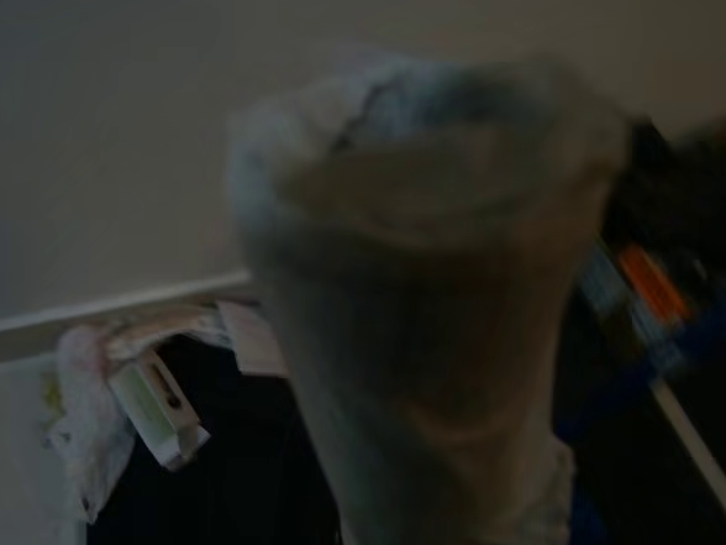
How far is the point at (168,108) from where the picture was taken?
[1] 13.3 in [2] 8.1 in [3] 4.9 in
[1]
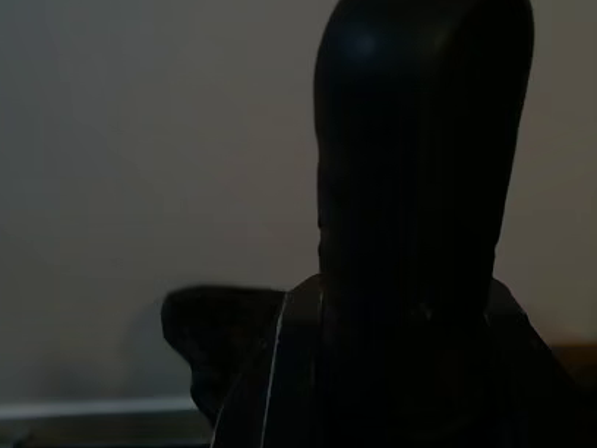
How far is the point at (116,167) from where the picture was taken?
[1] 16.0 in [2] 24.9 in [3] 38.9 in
[1]
